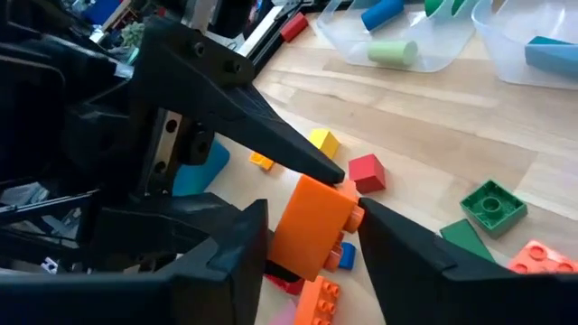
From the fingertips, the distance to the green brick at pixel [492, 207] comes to 203 mm.
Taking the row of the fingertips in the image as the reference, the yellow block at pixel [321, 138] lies above it.
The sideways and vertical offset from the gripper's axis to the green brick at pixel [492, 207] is 155 mm right and 62 mm down.
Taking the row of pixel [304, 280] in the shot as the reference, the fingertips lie above it.
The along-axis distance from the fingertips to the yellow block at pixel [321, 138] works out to 273 mm.
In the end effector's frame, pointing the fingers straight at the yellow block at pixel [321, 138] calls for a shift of 30 mm right and 48 mm down.
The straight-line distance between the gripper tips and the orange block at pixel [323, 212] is 16 mm.
